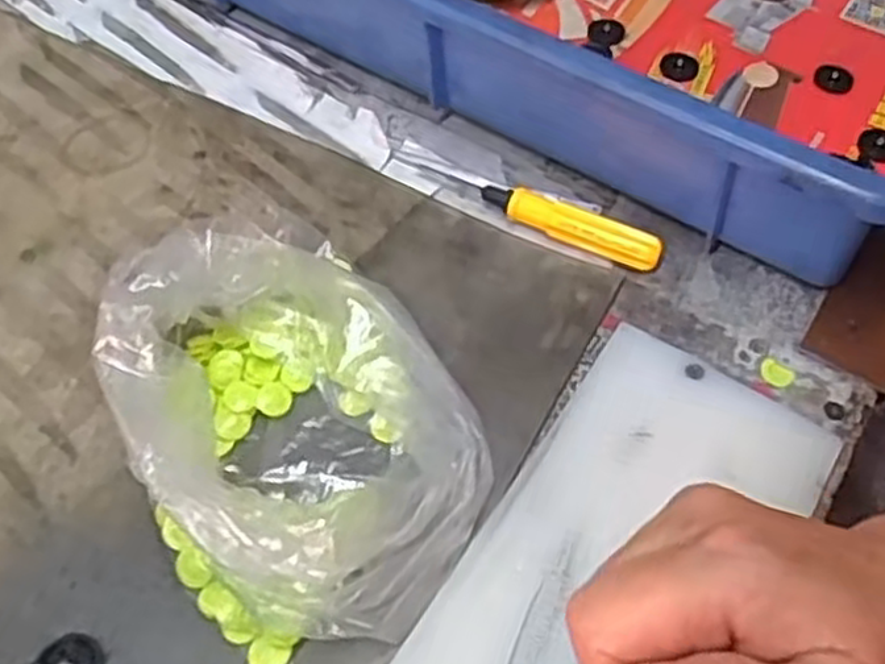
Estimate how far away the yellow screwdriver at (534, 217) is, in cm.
40.9
